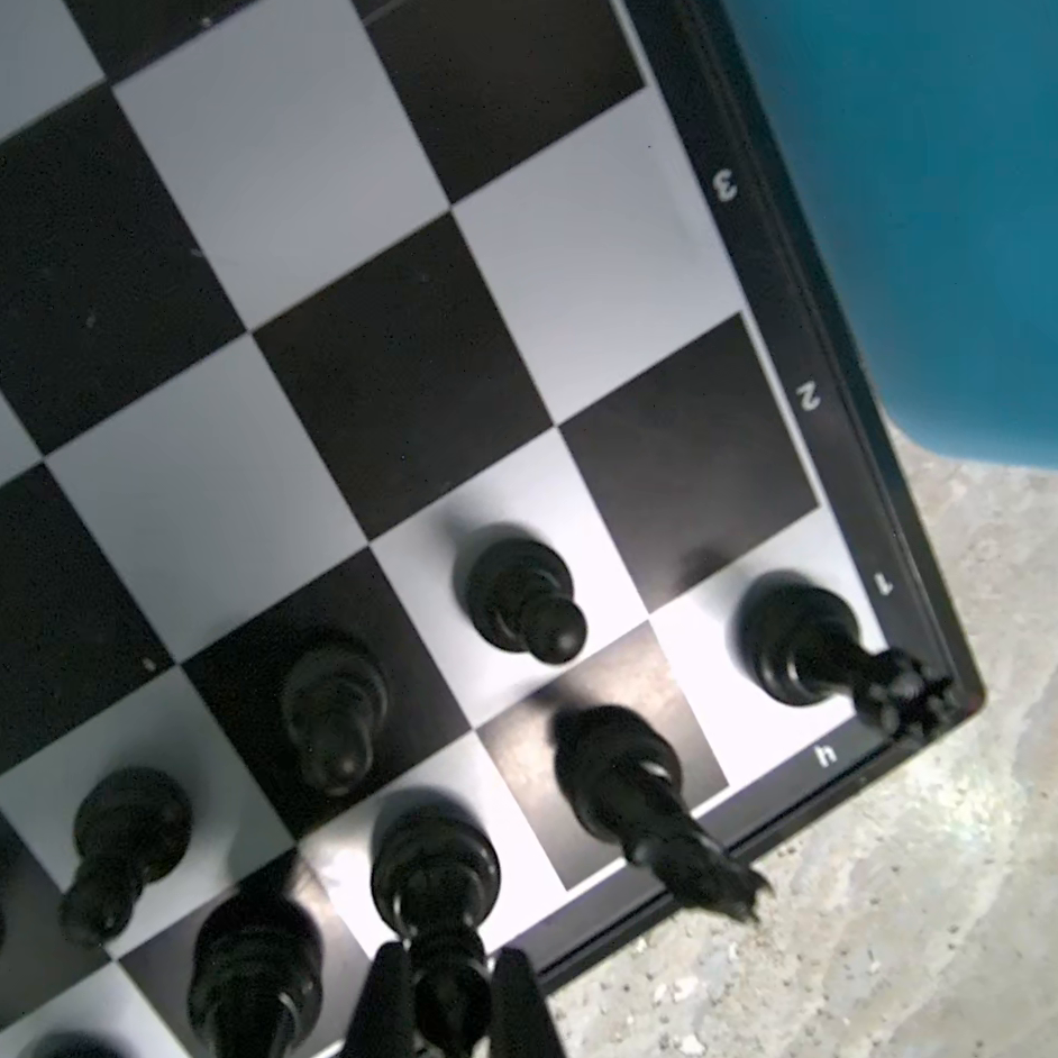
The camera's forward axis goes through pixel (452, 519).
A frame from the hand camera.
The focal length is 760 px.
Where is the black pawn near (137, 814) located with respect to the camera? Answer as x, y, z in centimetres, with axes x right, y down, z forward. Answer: (-4.2, 3.5, 10.4)
